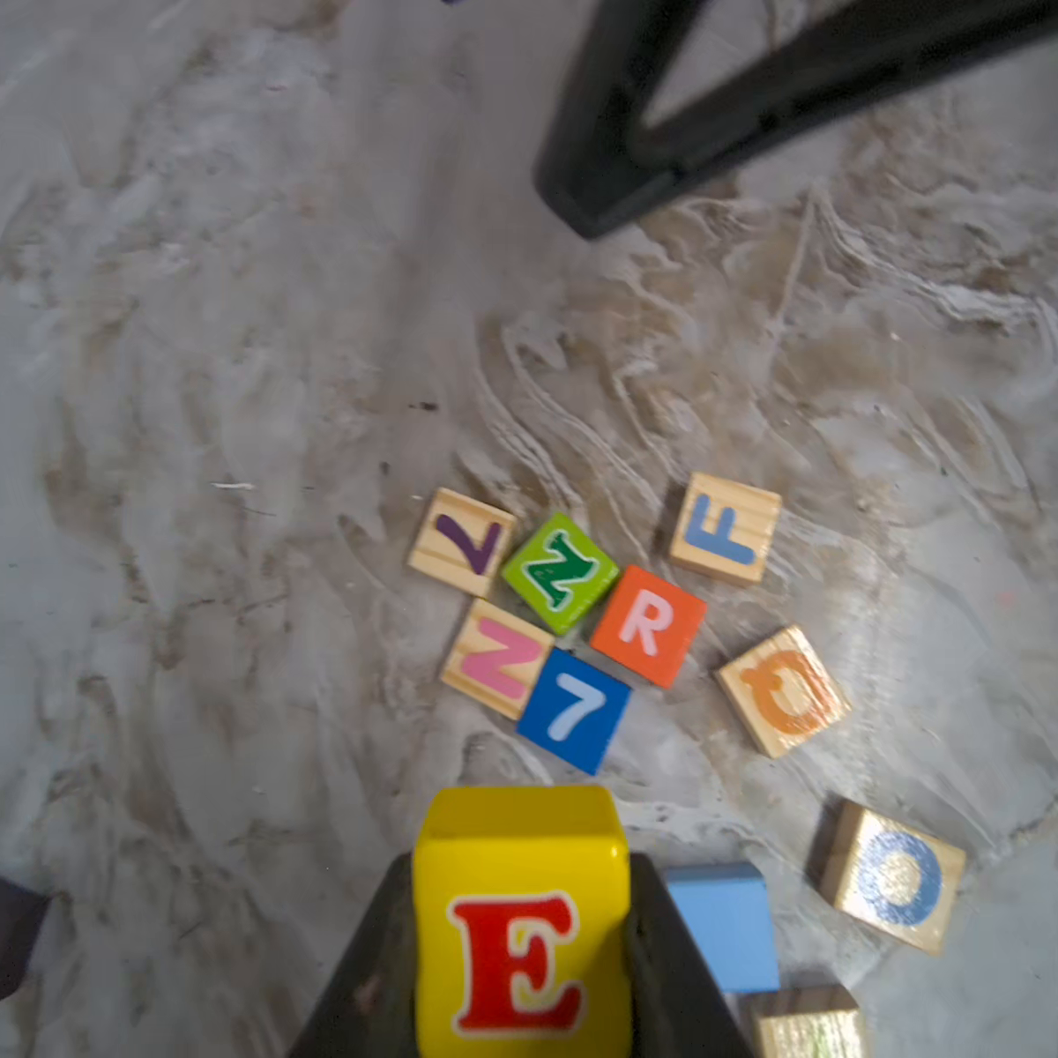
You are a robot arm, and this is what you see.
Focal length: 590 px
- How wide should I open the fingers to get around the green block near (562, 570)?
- Roughly 3.0 cm.
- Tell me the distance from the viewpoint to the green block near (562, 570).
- I'd say 19.9 cm.
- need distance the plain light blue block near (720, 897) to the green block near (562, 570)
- Approximately 10.4 cm.
